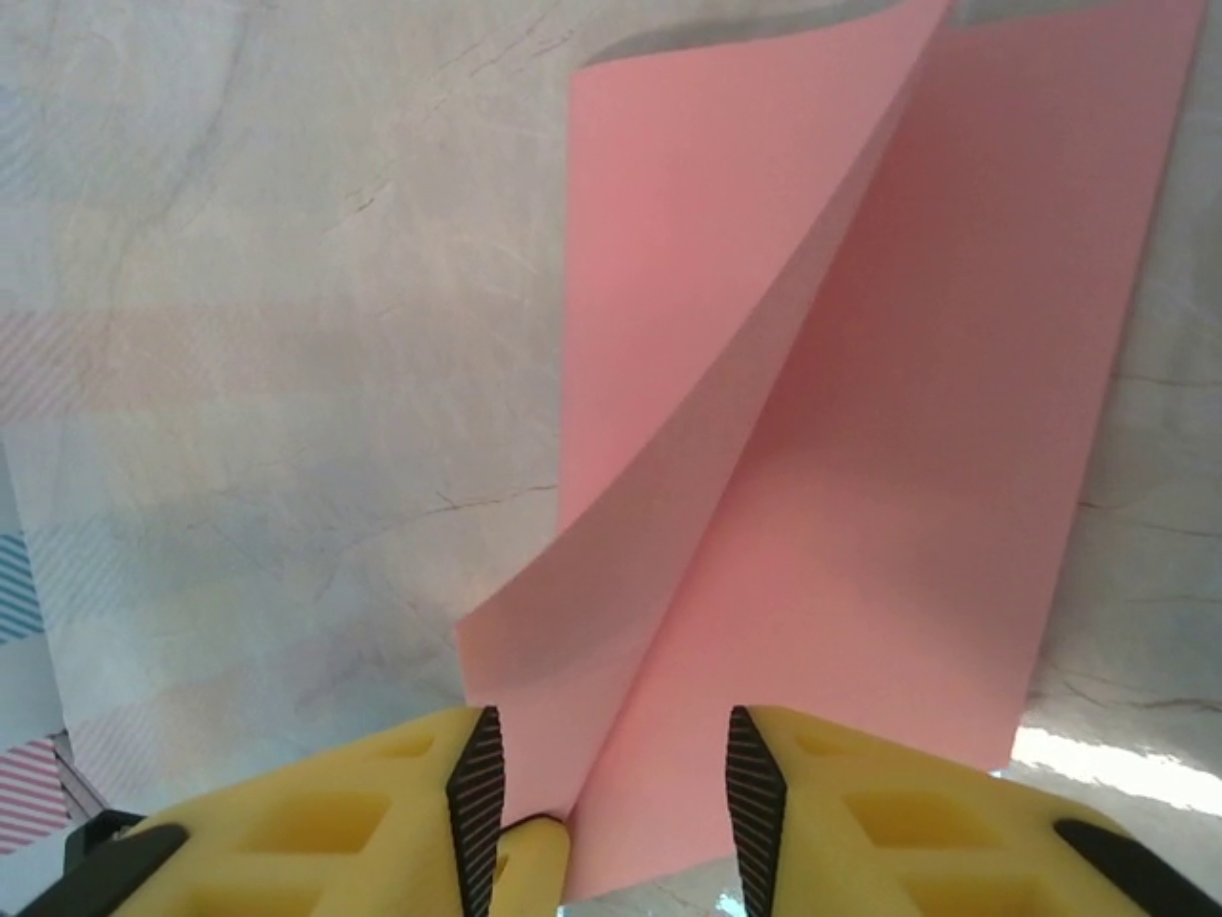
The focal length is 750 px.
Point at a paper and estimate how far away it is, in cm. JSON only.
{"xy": [867, 577], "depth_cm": 11.8}
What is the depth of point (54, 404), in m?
0.430
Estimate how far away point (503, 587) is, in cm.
17.8
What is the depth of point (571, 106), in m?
0.141
